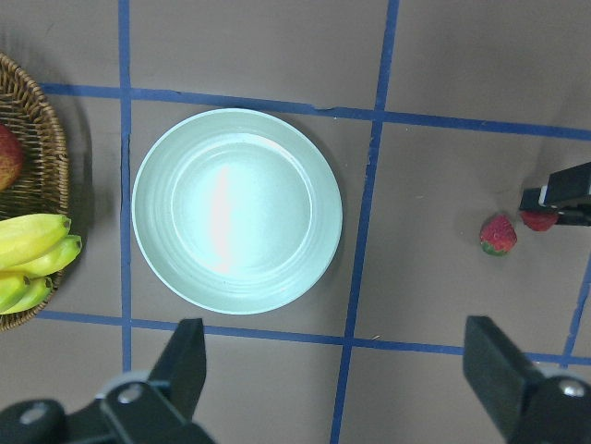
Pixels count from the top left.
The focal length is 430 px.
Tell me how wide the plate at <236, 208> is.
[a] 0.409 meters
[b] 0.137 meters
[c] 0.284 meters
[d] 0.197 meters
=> [d]
